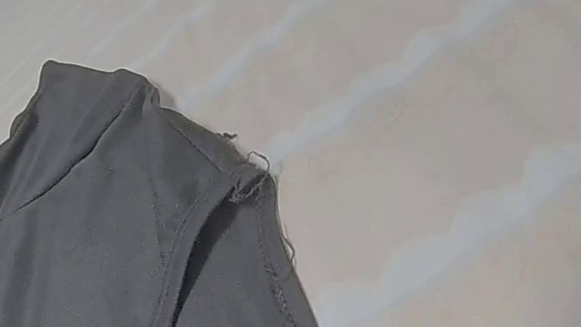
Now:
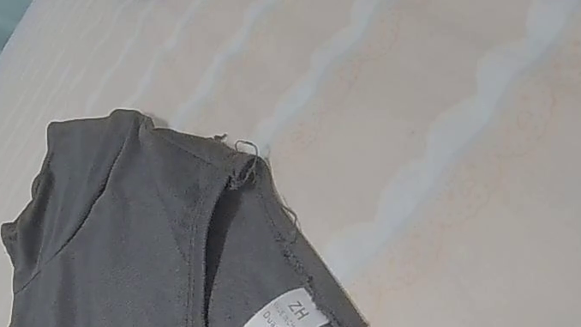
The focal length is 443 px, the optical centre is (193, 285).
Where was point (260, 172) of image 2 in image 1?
[266, 191]
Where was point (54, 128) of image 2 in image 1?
[50, 67]
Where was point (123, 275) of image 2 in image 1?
[91, 254]
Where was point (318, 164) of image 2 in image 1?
[331, 202]
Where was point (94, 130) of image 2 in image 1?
[93, 83]
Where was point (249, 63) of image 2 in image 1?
[280, 65]
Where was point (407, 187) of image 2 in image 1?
[421, 260]
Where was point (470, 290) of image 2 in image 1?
out of view
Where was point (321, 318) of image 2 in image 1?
out of view
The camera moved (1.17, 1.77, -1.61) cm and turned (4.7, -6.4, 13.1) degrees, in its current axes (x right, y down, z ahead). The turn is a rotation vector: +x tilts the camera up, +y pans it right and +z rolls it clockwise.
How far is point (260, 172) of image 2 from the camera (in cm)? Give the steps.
Match in image 1: (266, 191)
Lens distortion: small
Without the rotation = (266, 191) rotated by (-4.7, 6.4, -13.1) degrees = (297, 207)
Shift in x = 297 - 260 = 37 px
Pixels from centre = 297 - 193 = 104 px
Depth = (focal length * move right - pixels from centre * move ahead) / shift = (443 * 1.17 - 104 * (-1.61)) / 37 = (518.31 - (-167.44)) / 37 = 685.75 / 37 = 18.5 cm
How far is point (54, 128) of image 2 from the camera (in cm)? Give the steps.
Match in image 1: (50, 67)
Lens distortion: too large to triangulate
Estimated depth ~ 39.3 cm
